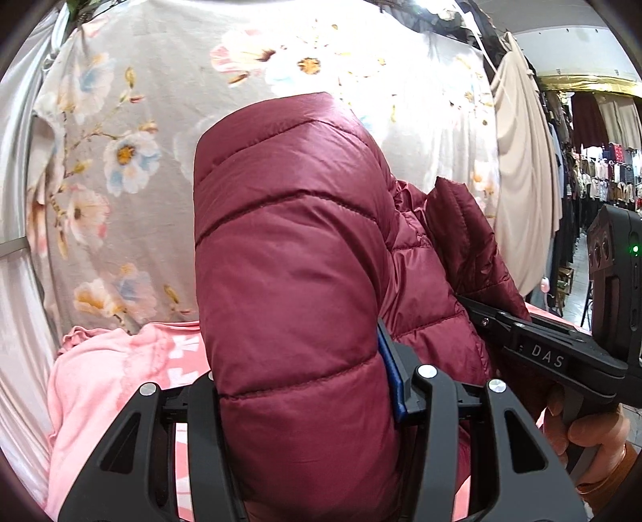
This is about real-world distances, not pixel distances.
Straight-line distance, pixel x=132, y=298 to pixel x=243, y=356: 0.719 m.
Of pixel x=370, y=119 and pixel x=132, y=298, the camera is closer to pixel x=132, y=298.
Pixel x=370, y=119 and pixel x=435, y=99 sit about 0.365 m from each other.
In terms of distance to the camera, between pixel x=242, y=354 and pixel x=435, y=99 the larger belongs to pixel x=435, y=99.
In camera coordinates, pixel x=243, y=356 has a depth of 0.066 m.
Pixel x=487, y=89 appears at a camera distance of 0.744 m.
